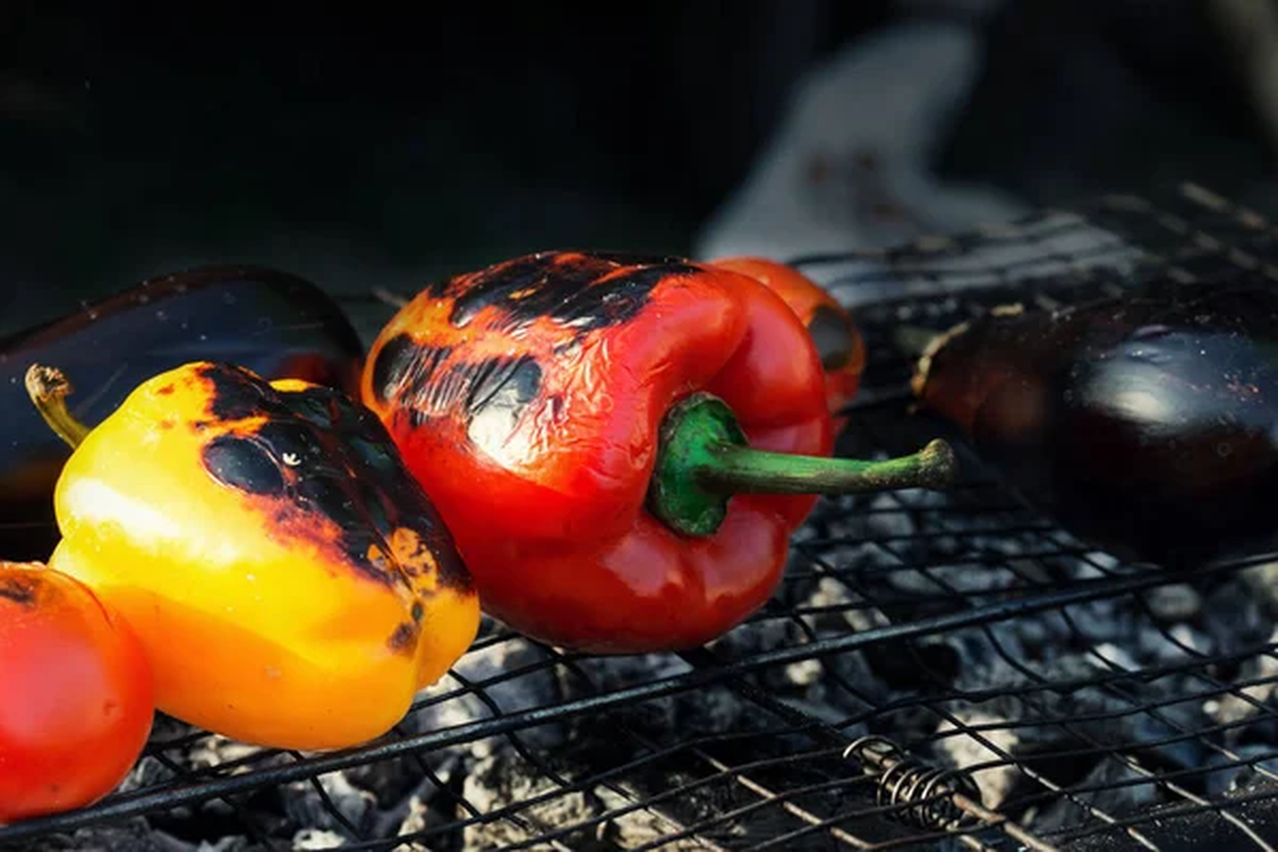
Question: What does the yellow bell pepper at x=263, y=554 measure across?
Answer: roughly 73 millimetres

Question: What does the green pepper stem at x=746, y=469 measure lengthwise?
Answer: roughly 66 millimetres

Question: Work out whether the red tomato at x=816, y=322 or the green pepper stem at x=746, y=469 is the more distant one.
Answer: the red tomato

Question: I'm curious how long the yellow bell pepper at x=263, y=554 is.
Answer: roughly 102 millimetres

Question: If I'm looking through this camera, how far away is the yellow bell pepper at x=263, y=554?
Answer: roughly 418 millimetres

